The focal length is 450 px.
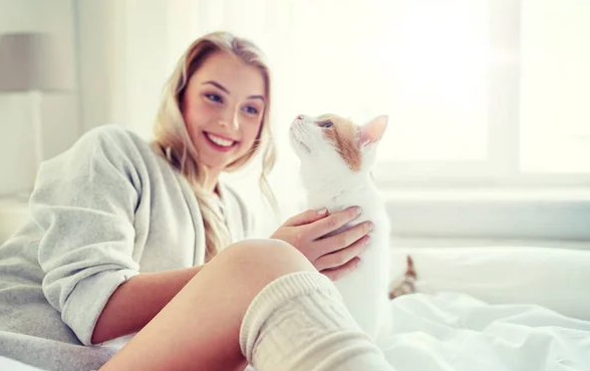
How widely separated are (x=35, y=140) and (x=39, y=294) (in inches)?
44.2

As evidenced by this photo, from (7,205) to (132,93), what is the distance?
1.86ft

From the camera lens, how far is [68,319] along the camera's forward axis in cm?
67

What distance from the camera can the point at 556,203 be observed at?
52.0 inches

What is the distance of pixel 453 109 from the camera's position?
1771mm

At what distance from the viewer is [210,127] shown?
1.02m

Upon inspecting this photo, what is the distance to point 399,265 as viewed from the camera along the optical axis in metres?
1.21

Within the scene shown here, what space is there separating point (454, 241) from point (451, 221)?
0.21 feet

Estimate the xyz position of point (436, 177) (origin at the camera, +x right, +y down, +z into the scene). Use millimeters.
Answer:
(559, -30, 1755)

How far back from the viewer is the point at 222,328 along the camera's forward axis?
1.61 ft

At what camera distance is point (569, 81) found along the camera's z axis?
5.51ft

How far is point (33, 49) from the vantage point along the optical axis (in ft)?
4.99

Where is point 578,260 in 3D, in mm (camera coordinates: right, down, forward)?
(685, 181, 1075)

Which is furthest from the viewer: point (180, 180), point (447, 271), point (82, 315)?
point (447, 271)

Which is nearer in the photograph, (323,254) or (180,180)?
(323,254)

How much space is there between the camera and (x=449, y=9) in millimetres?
1710

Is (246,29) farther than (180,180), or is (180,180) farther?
(246,29)

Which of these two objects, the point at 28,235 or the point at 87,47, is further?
the point at 87,47

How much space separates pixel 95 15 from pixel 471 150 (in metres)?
1.56

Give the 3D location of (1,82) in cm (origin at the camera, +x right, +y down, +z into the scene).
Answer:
(-100, -35, 153)

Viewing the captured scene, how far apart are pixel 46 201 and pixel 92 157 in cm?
11

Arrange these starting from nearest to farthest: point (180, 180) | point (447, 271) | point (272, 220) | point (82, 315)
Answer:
point (82, 315)
point (180, 180)
point (447, 271)
point (272, 220)

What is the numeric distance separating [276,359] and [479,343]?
576 millimetres
